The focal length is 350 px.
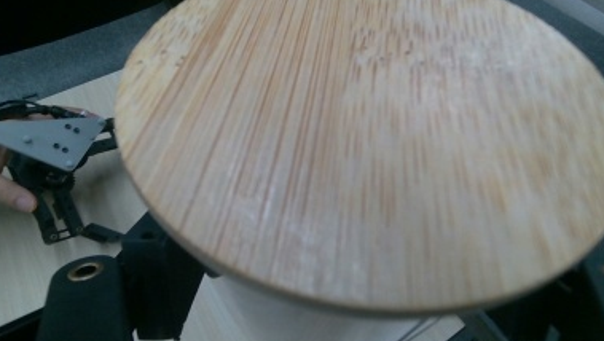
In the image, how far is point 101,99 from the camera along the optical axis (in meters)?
0.485

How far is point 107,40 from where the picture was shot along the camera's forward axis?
1.489 metres

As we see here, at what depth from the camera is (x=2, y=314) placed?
13.24 inches

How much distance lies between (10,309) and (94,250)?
3.62 inches

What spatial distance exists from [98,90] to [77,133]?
0.208 m

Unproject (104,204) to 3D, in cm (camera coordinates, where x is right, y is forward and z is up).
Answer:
(-23.7, 40.7, -4.1)

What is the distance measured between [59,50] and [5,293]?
1484mm

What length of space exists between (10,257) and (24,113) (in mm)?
157

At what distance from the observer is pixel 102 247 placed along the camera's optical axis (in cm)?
37.1

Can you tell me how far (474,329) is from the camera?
13.11 inches

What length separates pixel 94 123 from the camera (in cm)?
32.8

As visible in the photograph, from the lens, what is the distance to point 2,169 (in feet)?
1.080

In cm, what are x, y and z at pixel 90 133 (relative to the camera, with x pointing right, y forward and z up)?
(-20.3, 32.5, 3.6)

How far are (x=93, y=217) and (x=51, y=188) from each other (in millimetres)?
65

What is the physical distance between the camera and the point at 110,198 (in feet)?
1.349

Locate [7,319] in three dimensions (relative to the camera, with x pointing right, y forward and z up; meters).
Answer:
(-0.295, 0.334, -0.149)

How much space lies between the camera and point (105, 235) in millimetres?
359

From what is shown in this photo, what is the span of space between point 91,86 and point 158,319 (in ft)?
1.716
